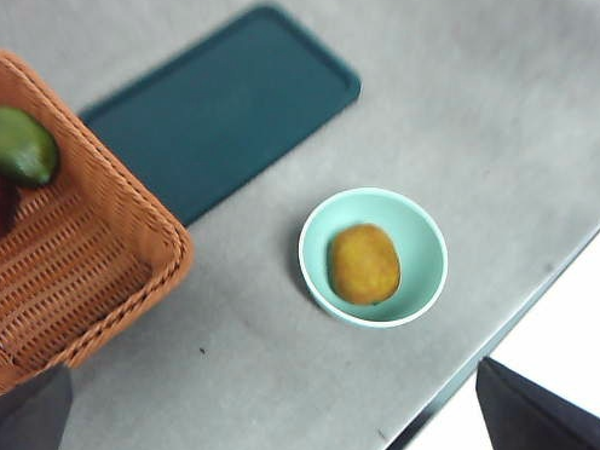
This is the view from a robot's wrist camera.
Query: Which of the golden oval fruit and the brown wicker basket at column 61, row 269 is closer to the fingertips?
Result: The golden oval fruit is the closer one.
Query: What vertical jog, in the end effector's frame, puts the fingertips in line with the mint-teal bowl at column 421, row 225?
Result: You'd move 0.076 m down.
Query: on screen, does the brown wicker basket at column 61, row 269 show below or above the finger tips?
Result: In the photo, the brown wicker basket at column 61, row 269 is above the finger tips.
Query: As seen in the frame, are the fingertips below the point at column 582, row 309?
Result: Yes.
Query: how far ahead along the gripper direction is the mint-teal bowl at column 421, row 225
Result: That'd be 0.333 m.
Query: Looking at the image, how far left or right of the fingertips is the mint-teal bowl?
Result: It's 0.121 m right.
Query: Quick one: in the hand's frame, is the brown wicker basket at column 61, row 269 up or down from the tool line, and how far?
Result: Shift 0.113 m down.
